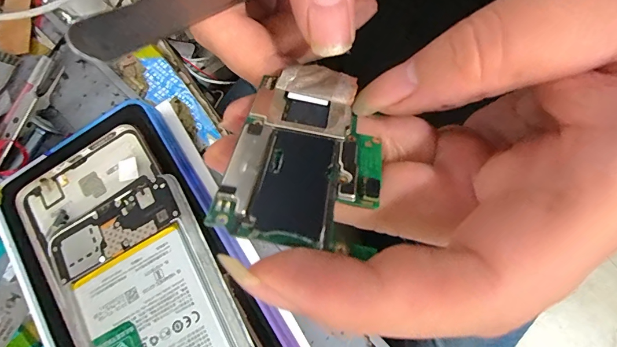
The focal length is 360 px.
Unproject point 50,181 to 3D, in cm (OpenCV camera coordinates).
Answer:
(-14.2, 0.5, 19.7)

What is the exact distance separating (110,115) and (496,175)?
0.19 metres

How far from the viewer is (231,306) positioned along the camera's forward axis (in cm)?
16.3

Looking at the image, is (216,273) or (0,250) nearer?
(216,273)

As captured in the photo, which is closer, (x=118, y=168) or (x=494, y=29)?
(x=494, y=29)

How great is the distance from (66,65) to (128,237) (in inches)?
5.27

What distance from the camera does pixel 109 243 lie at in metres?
0.18

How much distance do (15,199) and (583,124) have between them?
0.25m

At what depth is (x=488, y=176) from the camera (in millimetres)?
91

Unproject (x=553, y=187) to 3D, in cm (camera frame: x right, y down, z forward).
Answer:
(5.1, 0.3, 7.4)

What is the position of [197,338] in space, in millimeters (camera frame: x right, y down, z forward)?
(-50, 73, 160)

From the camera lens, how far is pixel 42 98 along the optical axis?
225 mm

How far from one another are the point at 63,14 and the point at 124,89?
0.252 feet

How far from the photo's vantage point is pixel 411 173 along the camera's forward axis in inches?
3.86

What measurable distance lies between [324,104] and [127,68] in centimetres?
17.6

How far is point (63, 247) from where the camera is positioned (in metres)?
0.18

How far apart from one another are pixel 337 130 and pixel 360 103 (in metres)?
0.01

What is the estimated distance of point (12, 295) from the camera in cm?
19.7

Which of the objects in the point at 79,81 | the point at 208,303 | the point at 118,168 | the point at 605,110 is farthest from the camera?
the point at 79,81

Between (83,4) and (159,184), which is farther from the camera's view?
(83,4)

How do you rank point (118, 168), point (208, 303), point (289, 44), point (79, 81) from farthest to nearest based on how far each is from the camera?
point (79, 81) → point (118, 168) → point (208, 303) → point (289, 44)

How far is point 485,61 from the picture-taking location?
3.51 inches

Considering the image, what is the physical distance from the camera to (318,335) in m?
0.18
